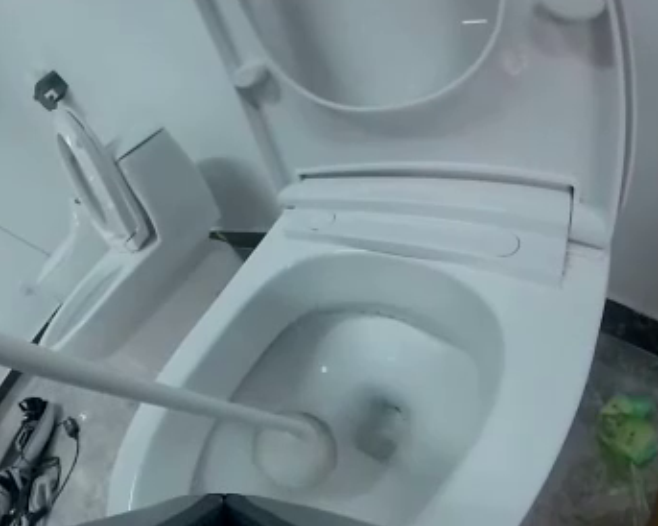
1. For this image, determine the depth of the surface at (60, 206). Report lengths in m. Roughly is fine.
1.69 metres
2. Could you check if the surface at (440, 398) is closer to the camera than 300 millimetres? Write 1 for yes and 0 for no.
0
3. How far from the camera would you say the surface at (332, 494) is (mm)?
344 millimetres
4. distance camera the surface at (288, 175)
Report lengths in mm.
419 millimetres
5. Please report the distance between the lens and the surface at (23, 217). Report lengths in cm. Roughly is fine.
146 centimetres
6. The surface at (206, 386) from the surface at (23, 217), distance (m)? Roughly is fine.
2.46 metres
